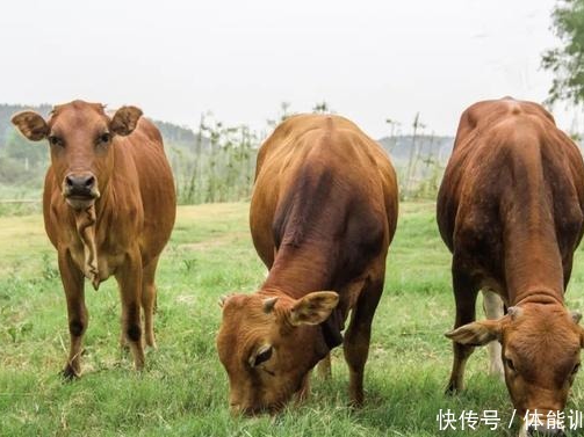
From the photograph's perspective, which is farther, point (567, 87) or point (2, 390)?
point (567, 87)

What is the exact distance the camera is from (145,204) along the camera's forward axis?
6.72 m

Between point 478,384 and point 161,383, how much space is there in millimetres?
2353

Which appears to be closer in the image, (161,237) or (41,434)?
(41,434)

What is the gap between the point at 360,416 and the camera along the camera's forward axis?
15.2 ft

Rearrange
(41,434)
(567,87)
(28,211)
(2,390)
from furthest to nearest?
(28,211)
(567,87)
(2,390)
(41,434)

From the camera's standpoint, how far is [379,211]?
15.8ft

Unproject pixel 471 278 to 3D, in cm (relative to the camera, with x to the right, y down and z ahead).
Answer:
(129, 43, 520)

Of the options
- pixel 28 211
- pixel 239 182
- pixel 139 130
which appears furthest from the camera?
pixel 239 182

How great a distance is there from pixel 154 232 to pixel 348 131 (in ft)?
8.00

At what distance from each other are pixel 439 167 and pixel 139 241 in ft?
69.2

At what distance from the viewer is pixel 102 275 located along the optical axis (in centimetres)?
570

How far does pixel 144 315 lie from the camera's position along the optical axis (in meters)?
7.07

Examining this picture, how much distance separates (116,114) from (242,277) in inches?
168

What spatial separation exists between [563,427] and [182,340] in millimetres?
3954

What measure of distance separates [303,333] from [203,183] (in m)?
24.5

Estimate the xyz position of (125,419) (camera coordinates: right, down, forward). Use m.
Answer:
(-1.06, 1.28, 4.68)

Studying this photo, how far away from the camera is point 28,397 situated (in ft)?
17.0

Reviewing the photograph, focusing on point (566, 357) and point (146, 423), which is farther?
point (146, 423)

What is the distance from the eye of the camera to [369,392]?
5.24 metres

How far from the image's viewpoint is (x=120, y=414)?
477 cm

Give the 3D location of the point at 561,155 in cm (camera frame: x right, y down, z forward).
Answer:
(189, -44, 507)

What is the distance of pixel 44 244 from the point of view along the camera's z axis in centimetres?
1565
